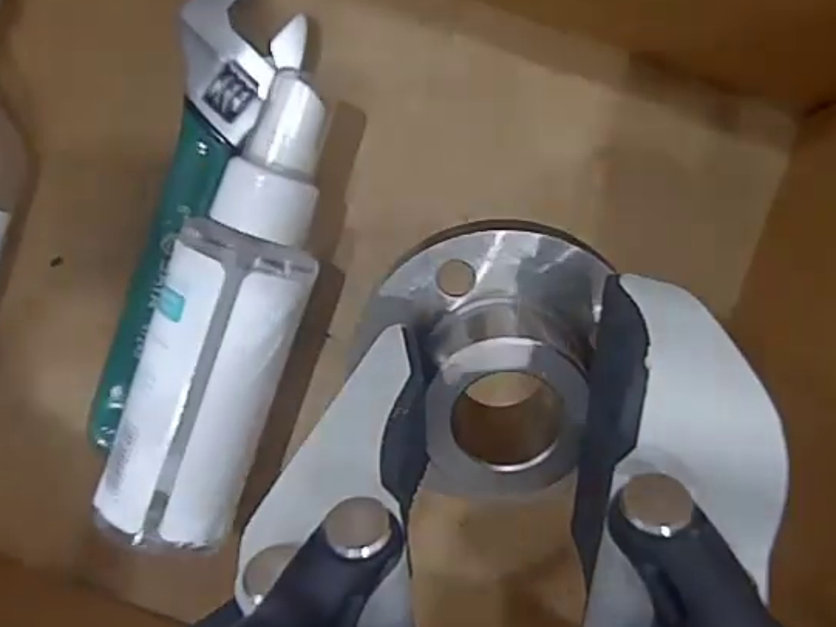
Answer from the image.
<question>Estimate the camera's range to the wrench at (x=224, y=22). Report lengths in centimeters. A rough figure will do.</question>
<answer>Approximately 21 cm</answer>
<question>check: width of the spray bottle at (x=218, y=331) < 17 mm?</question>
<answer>No</answer>
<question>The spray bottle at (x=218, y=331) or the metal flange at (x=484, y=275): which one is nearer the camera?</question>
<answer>The metal flange</answer>
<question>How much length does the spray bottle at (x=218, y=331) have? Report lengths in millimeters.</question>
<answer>Approximately 139 mm</answer>
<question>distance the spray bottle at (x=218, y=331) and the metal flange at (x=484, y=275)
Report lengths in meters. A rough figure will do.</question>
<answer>Approximately 0.10 m</answer>
